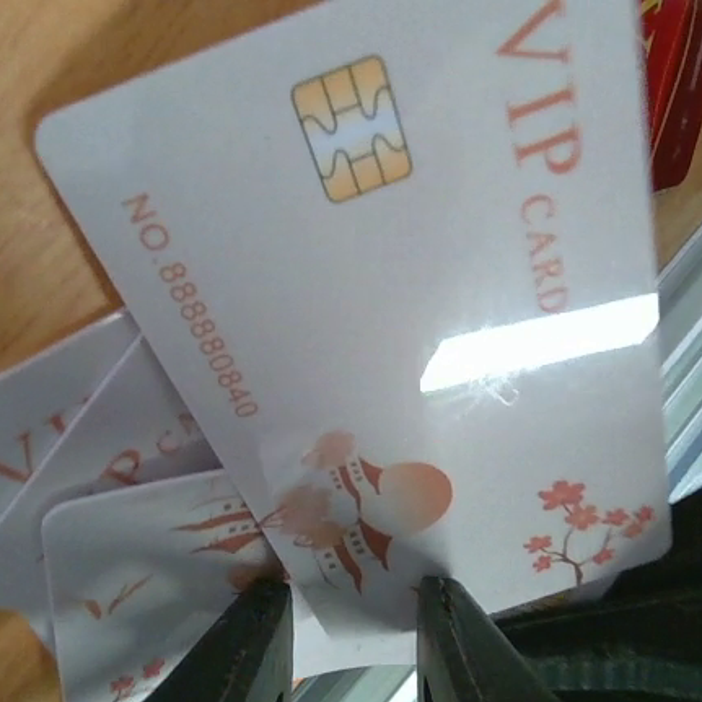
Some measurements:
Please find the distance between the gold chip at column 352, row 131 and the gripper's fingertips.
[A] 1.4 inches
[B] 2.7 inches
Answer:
[B] 2.7 inches
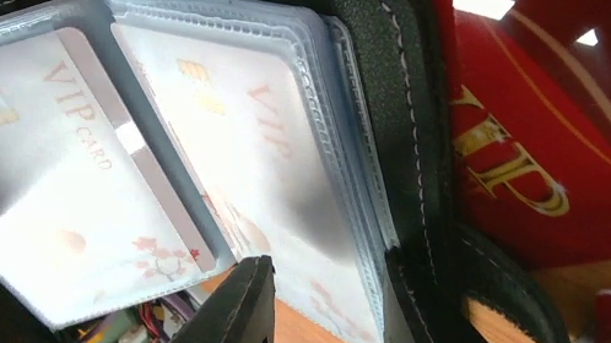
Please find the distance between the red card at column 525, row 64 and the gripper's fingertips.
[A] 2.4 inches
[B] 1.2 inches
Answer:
[A] 2.4 inches
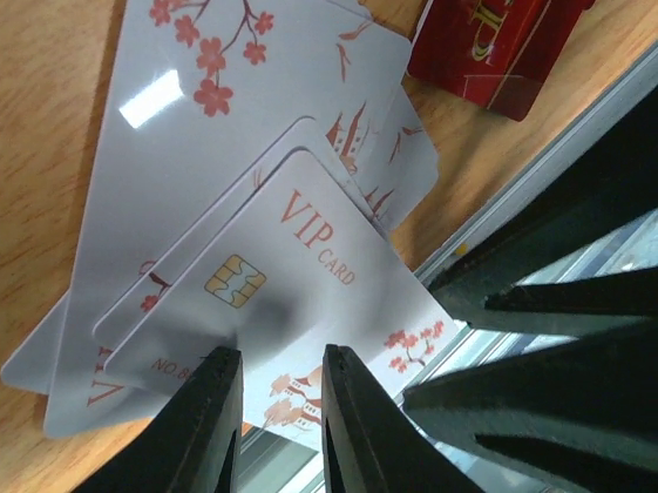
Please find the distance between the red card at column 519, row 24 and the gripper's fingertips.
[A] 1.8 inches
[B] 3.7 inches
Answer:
[B] 3.7 inches
